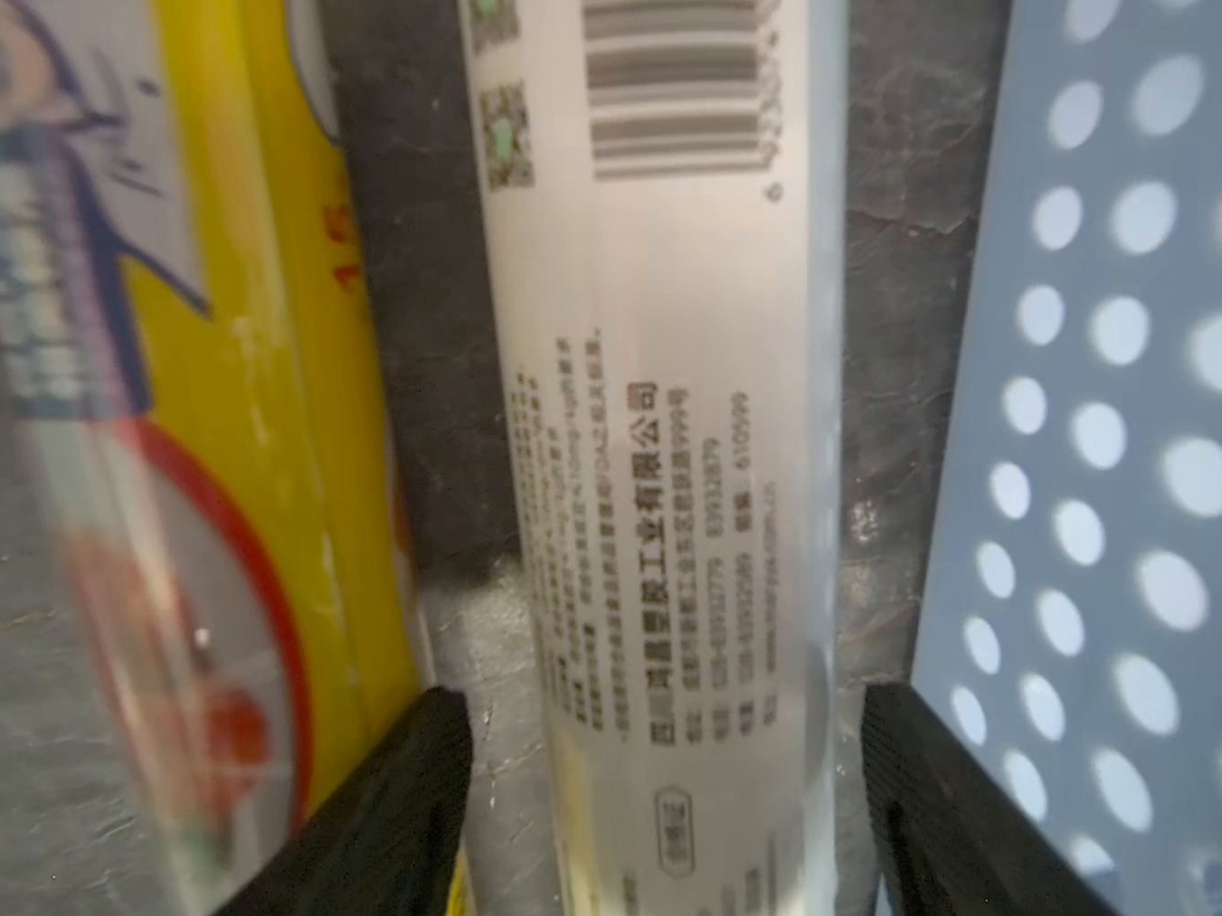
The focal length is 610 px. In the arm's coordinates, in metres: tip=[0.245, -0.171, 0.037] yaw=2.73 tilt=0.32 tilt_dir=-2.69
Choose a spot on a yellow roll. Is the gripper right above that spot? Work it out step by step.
Yellow roll: at (229, 233)
Where the gripper would land: (653, 727)
Error right in the picture ≈ -0.047 m
Error up in the picture ≈ 0.071 m
Picture right, in the arm's axes = (cos(yaw), sin(yaw)) = (cos(2.73), sin(2.73)) = (-0.916, 0.400)
Picture up, in the arm's axes = (-sin(yaw), cos(yaw)) = (-0.400, -0.916)
Move = error right · picture right + error up · picture up = -0.047 · (-0.916, 0.400) + 0.071 · (-0.400, -0.916) = (0.015, -0.084) m
Goal = tip + move = (0.245, -0.171) + (0.015, -0.084) = (0.260, -0.255) m
Length of the move = √(0.015² + (-0.084)²) = 0.085 m
Lined up (within 0.02 m)? 0.085 ≥ 0.02, so no
